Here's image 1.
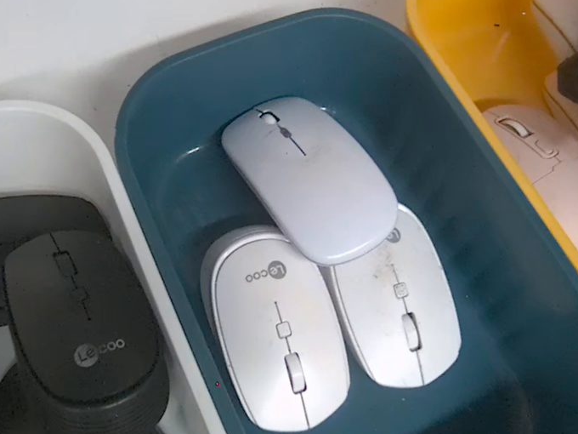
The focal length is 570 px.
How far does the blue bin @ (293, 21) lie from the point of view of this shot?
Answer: 30.4 cm
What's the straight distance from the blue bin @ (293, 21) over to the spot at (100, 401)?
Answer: 19.9 cm
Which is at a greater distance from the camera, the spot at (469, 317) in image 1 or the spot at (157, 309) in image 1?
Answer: The spot at (469, 317) in image 1
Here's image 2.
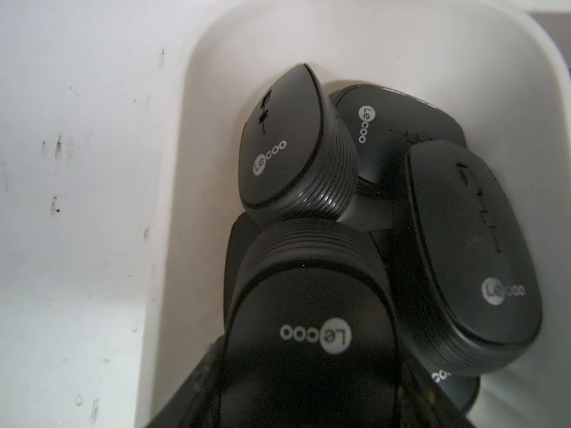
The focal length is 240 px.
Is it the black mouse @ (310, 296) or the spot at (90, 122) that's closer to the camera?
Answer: The black mouse @ (310, 296)
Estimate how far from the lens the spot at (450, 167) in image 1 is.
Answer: 30.8 cm
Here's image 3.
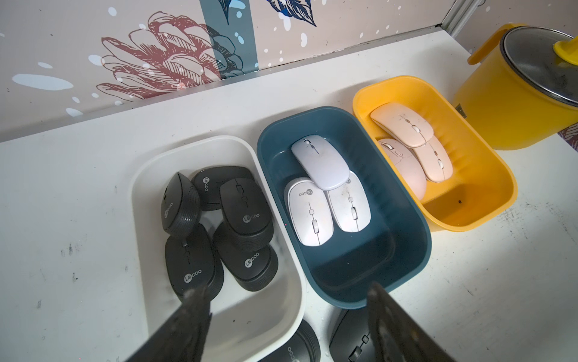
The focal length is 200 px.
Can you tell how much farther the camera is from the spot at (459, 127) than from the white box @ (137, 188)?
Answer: 7.9 cm
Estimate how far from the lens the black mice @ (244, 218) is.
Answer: 24.5 cm
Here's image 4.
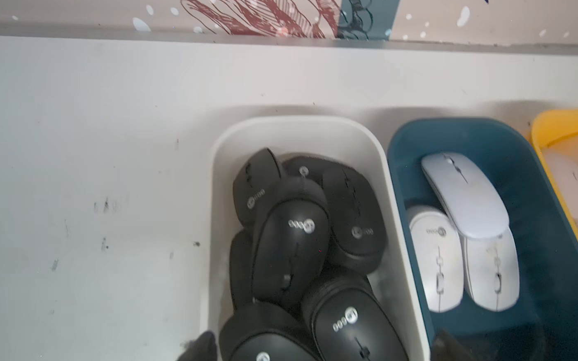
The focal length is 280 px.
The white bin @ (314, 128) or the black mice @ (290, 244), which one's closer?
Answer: The black mice
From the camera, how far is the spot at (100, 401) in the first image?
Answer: 21.1 cm
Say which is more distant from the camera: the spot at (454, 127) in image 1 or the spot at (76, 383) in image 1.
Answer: The spot at (454, 127) in image 1
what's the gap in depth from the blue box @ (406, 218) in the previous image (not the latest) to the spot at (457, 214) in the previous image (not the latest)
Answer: 4.8 cm
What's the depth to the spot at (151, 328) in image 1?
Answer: 23.4 cm
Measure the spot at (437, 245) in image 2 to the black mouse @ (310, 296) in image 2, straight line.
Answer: 5.5 cm
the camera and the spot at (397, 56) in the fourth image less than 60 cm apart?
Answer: Yep
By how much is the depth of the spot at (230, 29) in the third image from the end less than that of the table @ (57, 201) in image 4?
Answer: 19.5 cm
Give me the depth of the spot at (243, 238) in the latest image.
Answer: 26.8 cm
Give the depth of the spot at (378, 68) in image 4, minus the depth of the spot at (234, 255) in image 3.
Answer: 13.6 cm
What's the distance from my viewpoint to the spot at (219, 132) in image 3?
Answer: 37.1 cm
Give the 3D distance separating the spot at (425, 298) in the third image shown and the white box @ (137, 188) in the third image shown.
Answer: 40.5 cm
